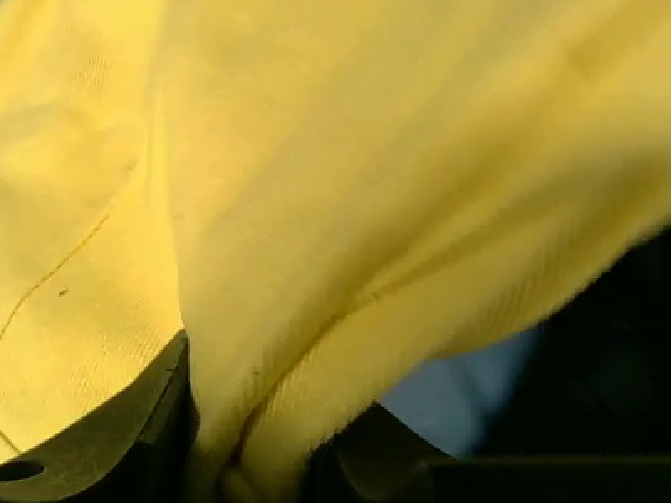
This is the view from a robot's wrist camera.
**I need to know if the spot at pixel (430, 448) is closer than 4 centimetres to the camera.
A: Yes
B: No**
B

**how far is it the spot at pixel (74, 487) to the spot at pixel (242, 475)
A: 2 centimetres
B: 4 centimetres**
B

**Compute the depth of the spot at pixel (242, 475) in camera coordinates.
A: 6 centimetres
B: 10 centimetres**
B

**Which is nearer to the camera, would you say: the spot at pixel (84, 84) or the spot at pixel (334, 455)?
A: the spot at pixel (84, 84)
B: the spot at pixel (334, 455)**
B

